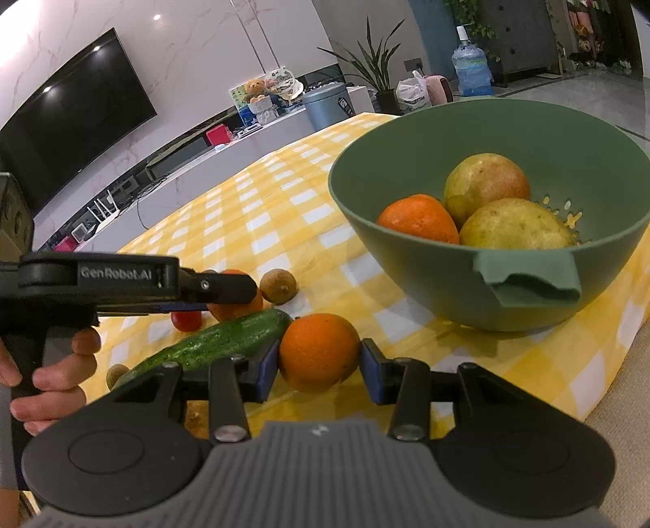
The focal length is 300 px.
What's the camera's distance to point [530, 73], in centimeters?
About 190.6 centimeters

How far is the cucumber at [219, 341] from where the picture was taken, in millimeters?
About 174 millimeters

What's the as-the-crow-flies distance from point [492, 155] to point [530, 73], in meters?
About 3.136 meters

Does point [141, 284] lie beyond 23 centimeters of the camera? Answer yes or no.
No

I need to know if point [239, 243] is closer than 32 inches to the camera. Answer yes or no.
Yes

